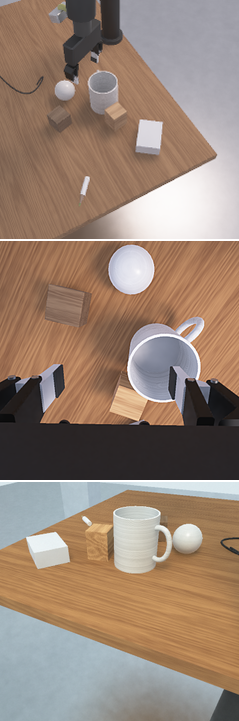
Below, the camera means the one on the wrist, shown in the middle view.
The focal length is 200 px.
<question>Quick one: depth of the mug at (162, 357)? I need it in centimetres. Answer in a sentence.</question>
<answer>From where the picture was taken, the mug at (162, 357) is about 34.8 centimetres away.</answer>
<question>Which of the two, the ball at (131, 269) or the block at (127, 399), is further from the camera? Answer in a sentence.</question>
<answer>Of the two, the ball at (131, 269) and the block at (127, 399), the farther is the block.</answer>
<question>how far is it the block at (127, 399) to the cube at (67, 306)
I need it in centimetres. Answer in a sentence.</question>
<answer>The estimated distance from the cube at (67, 306) to the block at (127, 399) is 16.7 centimetres.</answer>
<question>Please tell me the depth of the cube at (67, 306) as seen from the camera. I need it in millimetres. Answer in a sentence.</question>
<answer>Seen from the camera, the cube at (67, 306) lies at a depth of 288 millimetres.</answer>
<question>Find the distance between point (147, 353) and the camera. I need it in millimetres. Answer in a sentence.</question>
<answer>From the viewpoint of this photo, point (147, 353) is 348 millimetres away.</answer>
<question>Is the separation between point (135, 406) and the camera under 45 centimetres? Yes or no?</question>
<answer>yes</answer>
